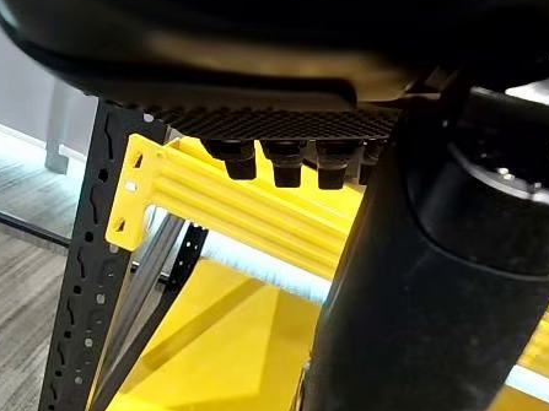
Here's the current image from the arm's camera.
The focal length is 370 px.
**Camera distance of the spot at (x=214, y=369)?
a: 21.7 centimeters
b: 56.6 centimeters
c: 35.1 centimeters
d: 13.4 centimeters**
b

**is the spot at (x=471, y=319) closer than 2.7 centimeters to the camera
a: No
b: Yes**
a

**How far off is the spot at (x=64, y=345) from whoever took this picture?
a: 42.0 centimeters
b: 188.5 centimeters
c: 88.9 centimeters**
a

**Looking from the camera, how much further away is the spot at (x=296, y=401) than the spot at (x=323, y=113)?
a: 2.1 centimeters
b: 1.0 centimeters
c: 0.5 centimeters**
a

